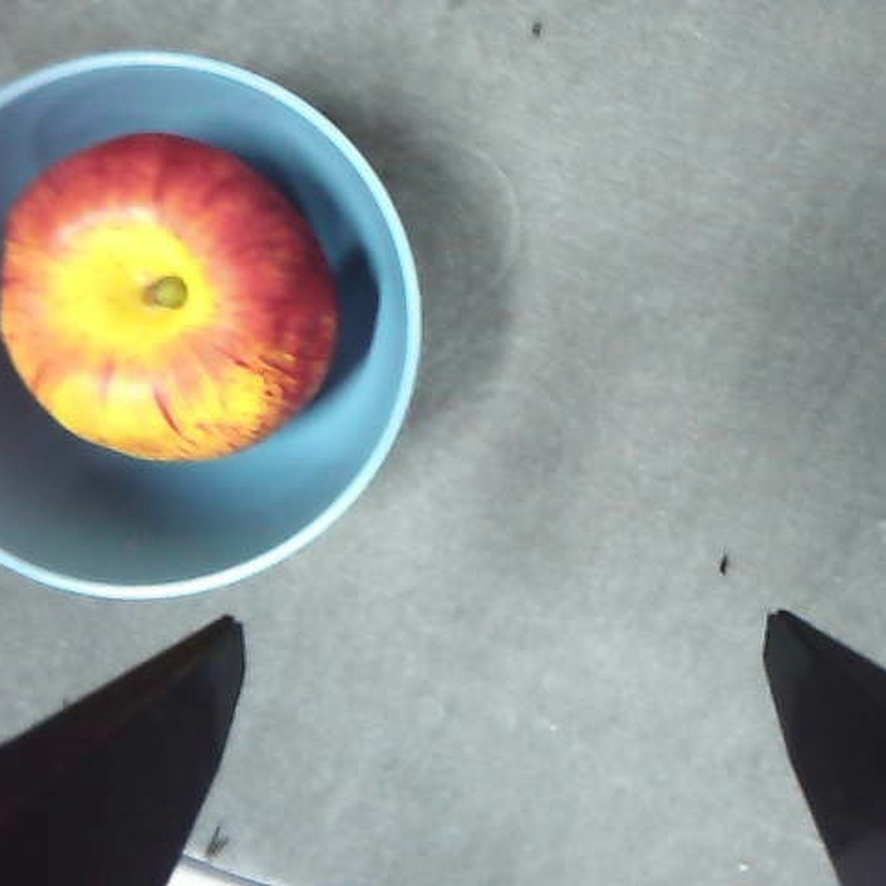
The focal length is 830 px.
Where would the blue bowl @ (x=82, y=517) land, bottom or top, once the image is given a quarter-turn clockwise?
top

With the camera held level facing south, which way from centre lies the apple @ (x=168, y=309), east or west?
east

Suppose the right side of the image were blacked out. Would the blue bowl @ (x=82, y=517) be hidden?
no

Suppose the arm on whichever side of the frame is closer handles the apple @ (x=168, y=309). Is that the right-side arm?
no

